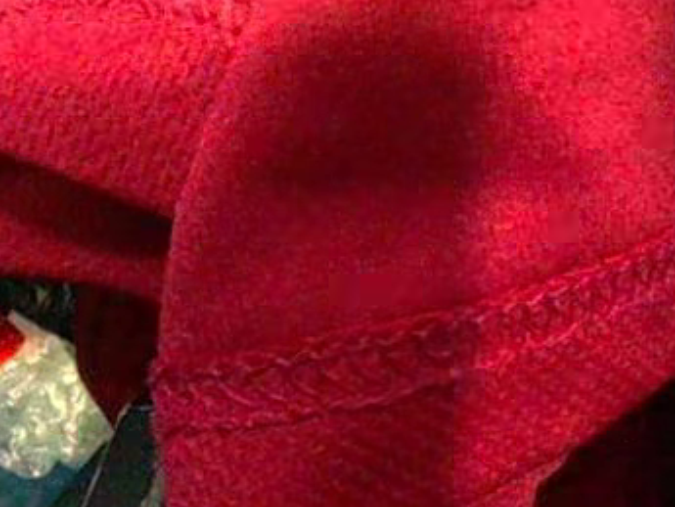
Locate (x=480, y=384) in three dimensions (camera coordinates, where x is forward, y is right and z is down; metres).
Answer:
(0.074, 0.013, 0.012)

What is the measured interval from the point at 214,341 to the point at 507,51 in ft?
0.124

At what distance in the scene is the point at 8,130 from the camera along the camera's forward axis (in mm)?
70

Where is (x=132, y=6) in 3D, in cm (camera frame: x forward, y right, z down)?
(7.6, -1.9, -2.3)

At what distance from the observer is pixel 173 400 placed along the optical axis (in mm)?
71

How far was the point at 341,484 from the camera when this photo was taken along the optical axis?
71 millimetres

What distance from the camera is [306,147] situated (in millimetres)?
69

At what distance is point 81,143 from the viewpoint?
2.85 inches

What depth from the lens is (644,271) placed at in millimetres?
81

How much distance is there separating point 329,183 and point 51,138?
0.083 ft

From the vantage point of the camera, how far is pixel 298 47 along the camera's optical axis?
6.8 centimetres

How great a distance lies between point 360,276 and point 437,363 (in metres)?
0.011

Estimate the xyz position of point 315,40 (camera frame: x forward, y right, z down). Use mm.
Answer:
(68, -2, -18)

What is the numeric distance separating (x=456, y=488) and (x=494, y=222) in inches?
0.99

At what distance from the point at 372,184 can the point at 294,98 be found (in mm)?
10

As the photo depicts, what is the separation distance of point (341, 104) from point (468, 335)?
24 millimetres

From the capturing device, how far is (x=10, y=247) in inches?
3.16

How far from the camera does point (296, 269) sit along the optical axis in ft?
0.230
